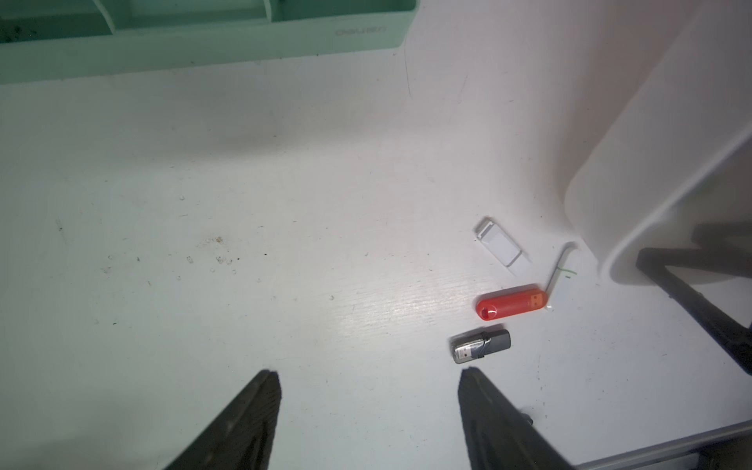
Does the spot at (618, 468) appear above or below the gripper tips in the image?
Below
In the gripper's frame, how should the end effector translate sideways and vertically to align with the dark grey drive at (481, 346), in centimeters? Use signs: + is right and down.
9.8, 10.6
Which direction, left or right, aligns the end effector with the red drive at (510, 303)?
right
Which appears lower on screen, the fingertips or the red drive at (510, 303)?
The fingertips
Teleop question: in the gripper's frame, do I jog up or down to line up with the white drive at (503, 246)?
down
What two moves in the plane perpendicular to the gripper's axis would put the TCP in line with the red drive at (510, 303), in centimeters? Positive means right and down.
12.2, 7.0
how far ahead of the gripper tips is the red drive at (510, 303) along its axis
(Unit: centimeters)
11.9
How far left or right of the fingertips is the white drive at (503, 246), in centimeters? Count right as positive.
11.0
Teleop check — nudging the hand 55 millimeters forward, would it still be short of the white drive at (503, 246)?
Yes
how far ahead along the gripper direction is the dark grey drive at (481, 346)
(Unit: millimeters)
107
